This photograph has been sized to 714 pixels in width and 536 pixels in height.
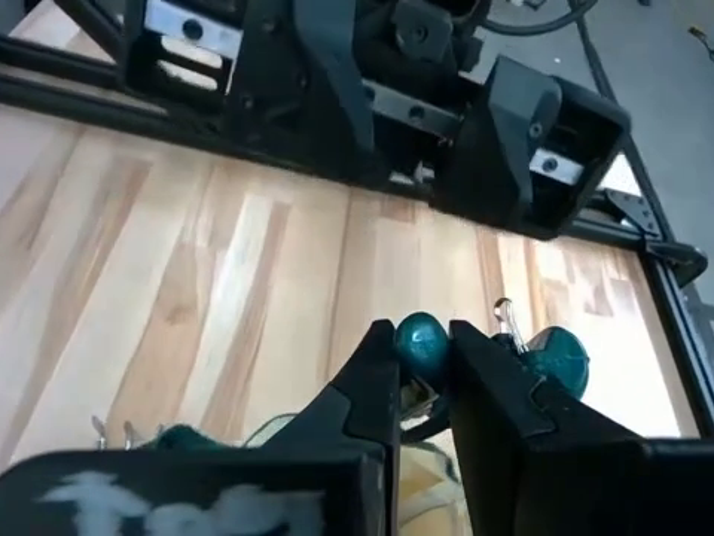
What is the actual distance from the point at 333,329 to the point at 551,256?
261 millimetres

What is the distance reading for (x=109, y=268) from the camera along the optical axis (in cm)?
39.0

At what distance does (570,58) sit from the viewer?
2655mm

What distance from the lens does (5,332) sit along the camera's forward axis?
0.345 meters

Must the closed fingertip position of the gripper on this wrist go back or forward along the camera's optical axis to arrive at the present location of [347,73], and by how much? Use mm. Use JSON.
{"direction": "forward", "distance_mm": 44}

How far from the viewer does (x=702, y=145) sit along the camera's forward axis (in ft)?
8.116

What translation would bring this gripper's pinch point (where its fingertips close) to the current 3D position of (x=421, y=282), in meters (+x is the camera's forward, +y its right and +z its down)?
(0.346, 0.044, -0.005)

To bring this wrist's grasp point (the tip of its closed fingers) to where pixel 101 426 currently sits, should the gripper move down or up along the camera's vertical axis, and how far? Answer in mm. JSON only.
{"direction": "down", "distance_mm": 85}

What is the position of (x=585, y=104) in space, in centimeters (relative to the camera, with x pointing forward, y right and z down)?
(18.5, 9.0, -6.4)

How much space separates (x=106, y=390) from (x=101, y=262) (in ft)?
0.350

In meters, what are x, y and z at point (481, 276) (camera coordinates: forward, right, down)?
(0.474, 0.123, 0.008)

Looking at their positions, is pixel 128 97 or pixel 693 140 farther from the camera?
pixel 693 140

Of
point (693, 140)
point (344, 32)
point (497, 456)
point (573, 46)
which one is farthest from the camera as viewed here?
point (573, 46)

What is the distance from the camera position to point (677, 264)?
0.527 m

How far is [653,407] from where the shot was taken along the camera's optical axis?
432mm

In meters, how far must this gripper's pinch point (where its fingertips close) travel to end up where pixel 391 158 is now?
0.108

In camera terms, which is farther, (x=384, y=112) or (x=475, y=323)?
(x=475, y=323)

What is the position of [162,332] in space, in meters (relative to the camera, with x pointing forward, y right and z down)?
(0.370, -0.144, 0.048)

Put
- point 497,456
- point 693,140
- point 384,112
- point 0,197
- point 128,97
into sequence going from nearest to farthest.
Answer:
point 497,456
point 384,112
point 0,197
point 128,97
point 693,140

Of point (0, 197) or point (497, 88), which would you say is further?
point (0, 197)

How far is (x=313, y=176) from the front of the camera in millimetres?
495

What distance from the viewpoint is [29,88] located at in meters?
0.459

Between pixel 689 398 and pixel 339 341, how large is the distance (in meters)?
0.342

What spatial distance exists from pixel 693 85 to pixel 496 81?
3.557 meters

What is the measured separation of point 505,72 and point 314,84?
0.229 feet

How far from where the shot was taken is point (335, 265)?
1.449 ft

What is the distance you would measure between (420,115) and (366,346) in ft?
0.408
